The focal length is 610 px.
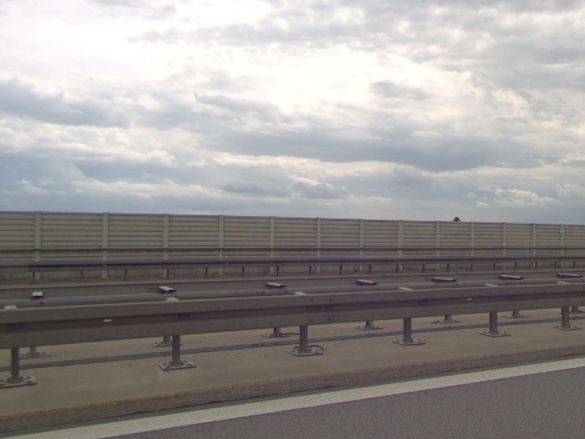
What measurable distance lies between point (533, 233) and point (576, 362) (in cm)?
2526

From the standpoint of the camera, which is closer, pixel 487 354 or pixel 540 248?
pixel 487 354

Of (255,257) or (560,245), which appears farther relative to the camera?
(560,245)

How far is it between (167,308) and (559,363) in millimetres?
4010

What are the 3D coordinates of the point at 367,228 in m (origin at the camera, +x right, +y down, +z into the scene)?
(3.23, 0.37, 25.57)

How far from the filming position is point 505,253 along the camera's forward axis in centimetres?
2710

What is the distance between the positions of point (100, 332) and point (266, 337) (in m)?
1.95

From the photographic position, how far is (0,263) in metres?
19.0

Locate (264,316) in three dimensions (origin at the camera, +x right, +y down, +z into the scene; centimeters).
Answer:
(-25, 89, 589)

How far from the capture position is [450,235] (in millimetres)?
27466

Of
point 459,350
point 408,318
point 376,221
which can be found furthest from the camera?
point 376,221

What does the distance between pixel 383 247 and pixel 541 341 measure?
19144 mm

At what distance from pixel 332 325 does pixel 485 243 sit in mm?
22193

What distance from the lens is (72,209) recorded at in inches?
825

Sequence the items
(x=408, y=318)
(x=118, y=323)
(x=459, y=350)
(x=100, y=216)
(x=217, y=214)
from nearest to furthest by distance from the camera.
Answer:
1. (x=118, y=323)
2. (x=459, y=350)
3. (x=408, y=318)
4. (x=100, y=216)
5. (x=217, y=214)

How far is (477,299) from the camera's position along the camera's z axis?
7.07 metres

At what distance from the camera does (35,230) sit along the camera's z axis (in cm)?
2053

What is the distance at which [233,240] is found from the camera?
2309 cm

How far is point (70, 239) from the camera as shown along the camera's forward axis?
68.7 ft

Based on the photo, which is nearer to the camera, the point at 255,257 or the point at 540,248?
the point at 255,257

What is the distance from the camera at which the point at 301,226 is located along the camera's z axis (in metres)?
24.3

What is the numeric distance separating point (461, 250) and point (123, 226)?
1396cm

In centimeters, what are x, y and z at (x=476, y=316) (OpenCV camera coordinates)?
(257, 130, 827)
